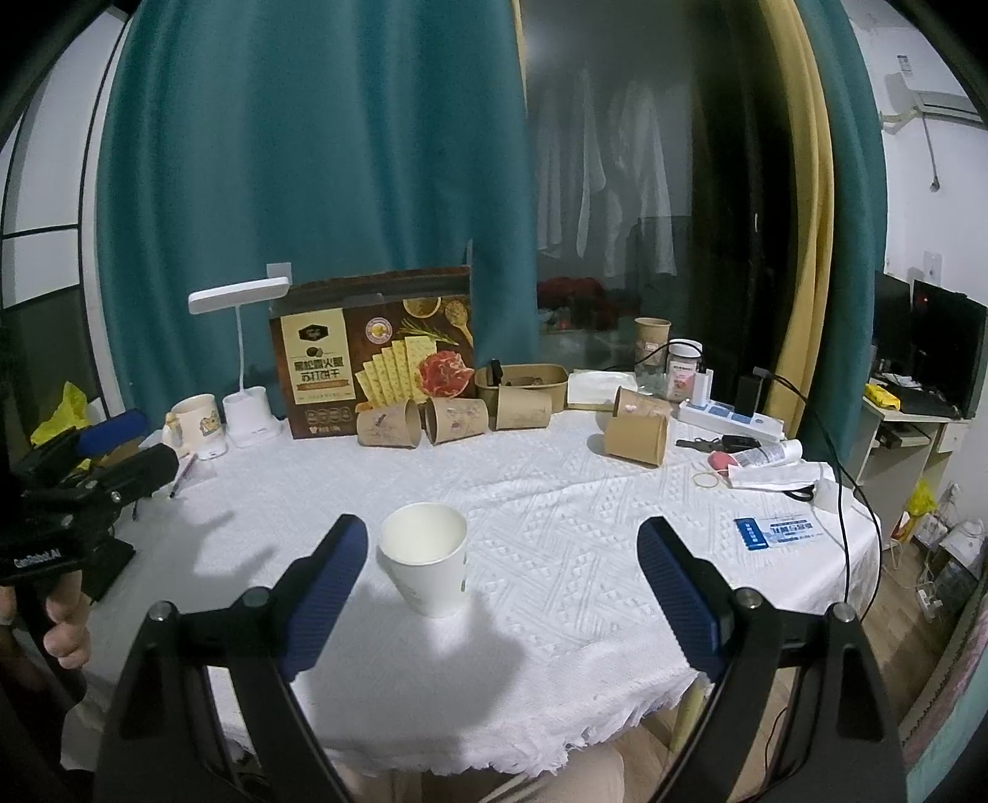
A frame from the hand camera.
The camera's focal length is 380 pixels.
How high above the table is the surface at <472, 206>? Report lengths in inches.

14.4 in

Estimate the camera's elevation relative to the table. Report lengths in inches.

11.2 in

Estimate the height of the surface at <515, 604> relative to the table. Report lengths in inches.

0.0 in

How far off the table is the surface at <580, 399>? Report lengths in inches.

1.0 in

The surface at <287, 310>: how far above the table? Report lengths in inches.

8.9 in

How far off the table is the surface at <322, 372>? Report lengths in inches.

4.6 in

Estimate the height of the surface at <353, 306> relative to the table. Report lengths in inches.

8.5 in

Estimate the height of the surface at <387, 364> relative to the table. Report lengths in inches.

4.6 in

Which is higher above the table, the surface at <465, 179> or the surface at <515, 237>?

the surface at <465, 179>

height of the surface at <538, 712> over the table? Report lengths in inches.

0.0 in

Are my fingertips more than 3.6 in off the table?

yep

